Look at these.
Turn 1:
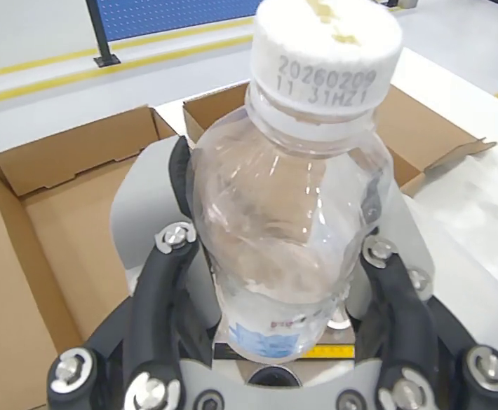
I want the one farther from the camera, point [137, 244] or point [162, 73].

Point [162, 73] is farther.

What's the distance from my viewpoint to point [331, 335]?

Close to 0.37 meters.

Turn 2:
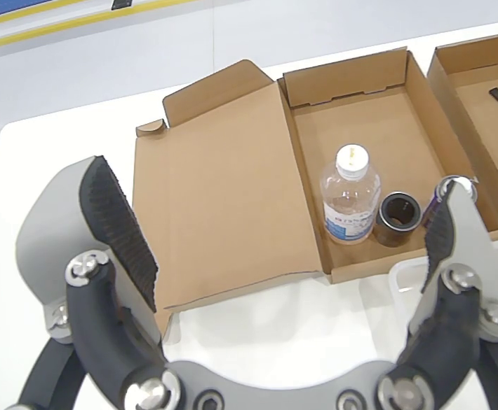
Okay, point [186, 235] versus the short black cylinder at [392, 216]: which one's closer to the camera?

Going with the short black cylinder at [392, 216].

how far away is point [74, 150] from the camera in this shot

It's roughly 0.64 meters from the lens.

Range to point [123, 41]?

About 2.05 meters from the camera.

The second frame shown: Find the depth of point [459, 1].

It's roughly 1.65 meters from the lens.

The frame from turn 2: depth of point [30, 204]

It's 0.61 meters away.

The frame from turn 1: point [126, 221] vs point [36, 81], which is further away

Point [36, 81].

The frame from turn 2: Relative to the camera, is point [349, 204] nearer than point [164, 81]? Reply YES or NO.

YES

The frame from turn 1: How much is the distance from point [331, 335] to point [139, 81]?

My estimate is 2.12 meters.

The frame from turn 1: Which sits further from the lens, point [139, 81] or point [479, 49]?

The farther one is point [479, 49].

